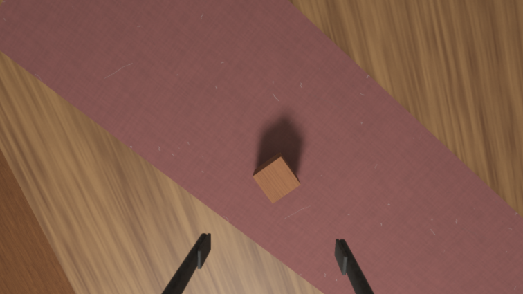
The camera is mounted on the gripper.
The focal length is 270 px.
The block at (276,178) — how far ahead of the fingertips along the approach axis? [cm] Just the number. 11.1
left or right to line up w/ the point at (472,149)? right
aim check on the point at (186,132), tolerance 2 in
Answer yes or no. no
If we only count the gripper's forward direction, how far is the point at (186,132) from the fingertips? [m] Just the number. 0.140
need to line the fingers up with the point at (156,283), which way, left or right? left
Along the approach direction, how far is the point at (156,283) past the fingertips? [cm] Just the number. 14.1
